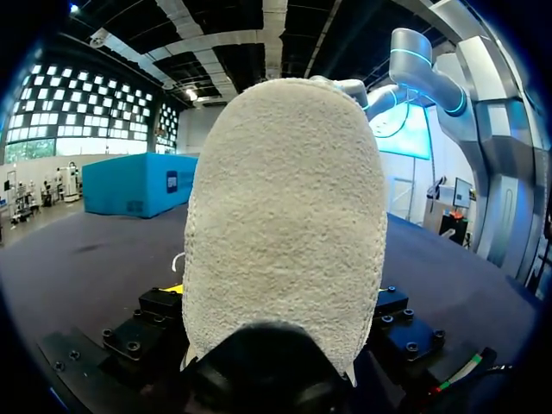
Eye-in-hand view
* **viewer distance to pixel x=123, y=241 (centimetres):** 20.5
* **camera-to-shoe @ x=289, y=216 distance (centimetres):** 4.4
* **front-most of pixel x=150, y=283, pixel x=396, y=204:** pixel x=150, y=283
* **Distance (the shoe @ x=289, y=216, pixel x=150, y=283) (centimetres):** 16.2
